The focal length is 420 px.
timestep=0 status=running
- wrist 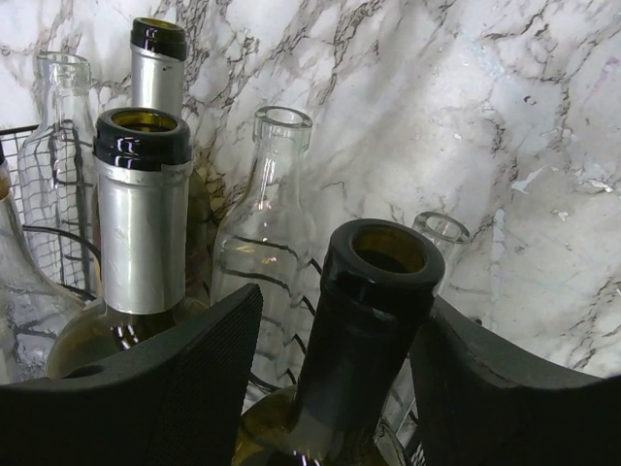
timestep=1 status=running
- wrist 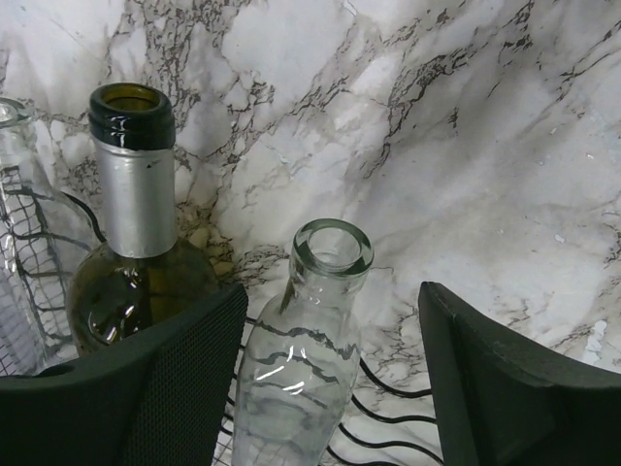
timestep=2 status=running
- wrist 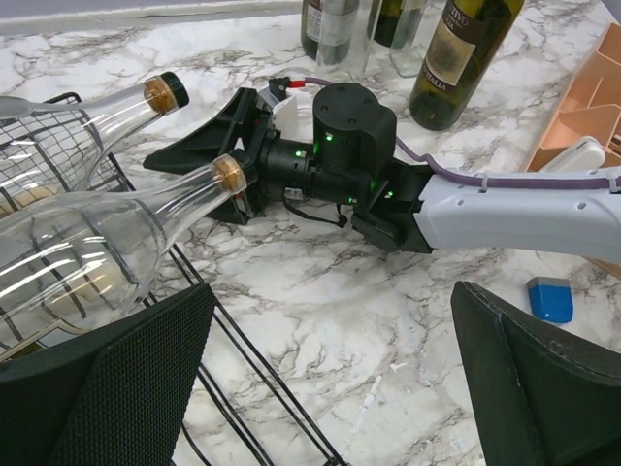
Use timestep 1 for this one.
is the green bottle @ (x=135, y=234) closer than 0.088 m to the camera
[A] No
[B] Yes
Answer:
A
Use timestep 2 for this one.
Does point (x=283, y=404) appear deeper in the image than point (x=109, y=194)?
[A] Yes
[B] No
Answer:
A
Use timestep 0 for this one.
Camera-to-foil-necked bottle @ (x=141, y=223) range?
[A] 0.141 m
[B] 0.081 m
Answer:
A
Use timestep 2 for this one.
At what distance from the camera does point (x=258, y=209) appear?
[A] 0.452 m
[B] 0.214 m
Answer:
A
